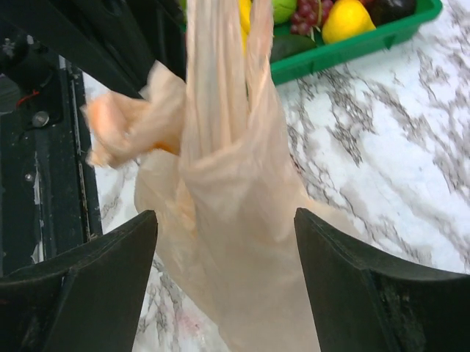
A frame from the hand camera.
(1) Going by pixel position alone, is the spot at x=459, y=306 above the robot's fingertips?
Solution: No.
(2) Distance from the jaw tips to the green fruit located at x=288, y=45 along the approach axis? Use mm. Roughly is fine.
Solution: 321 mm ahead.
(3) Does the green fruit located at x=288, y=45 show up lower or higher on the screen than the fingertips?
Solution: The green fruit located at x=288, y=45 is higher in the camera image.
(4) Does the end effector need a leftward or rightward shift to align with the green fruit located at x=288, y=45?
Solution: Going by the photo, right.
